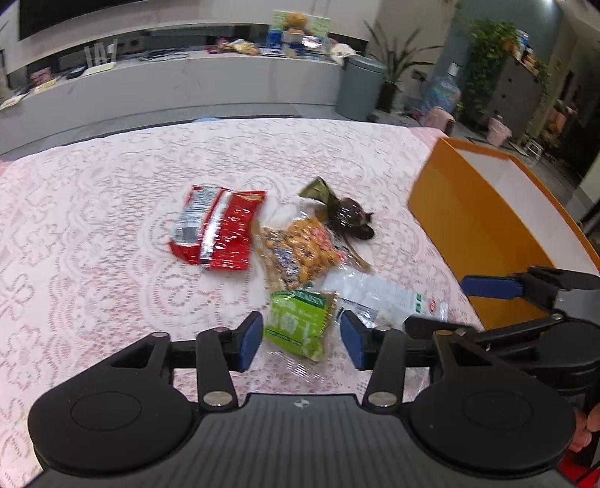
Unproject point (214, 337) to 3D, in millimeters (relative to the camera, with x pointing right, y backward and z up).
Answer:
(-32, -95, -31)

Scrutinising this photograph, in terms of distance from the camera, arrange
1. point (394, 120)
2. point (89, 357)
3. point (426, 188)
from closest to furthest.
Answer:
1. point (89, 357)
2. point (426, 188)
3. point (394, 120)

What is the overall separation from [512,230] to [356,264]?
17.3cm

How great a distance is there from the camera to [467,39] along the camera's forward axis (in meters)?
1.624

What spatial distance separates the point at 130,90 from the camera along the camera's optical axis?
1.142 meters

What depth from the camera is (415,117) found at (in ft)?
6.325

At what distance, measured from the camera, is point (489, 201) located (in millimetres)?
248

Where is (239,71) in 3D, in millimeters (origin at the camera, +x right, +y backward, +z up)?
(-353, -1324, 1008)

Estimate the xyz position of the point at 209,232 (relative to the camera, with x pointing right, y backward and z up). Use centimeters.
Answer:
(-8.8, -25.4, 1.7)

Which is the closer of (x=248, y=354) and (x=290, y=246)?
(x=248, y=354)

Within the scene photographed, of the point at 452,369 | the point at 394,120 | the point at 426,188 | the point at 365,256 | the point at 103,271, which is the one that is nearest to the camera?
the point at 452,369

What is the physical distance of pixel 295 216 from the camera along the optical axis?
32.7cm

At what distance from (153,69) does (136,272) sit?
1467 millimetres

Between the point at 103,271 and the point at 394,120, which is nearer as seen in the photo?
the point at 103,271

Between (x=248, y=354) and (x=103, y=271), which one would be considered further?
(x=103, y=271)

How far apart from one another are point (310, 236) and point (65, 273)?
265 mm

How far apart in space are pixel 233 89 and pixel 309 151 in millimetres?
1303

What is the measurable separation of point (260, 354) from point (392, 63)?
6.926 feet

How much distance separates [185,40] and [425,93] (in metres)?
2.011

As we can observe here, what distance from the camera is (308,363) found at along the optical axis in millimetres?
217

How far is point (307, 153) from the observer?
427 mm

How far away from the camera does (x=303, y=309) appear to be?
0.650ft

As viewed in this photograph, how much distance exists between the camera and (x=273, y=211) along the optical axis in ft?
1.064
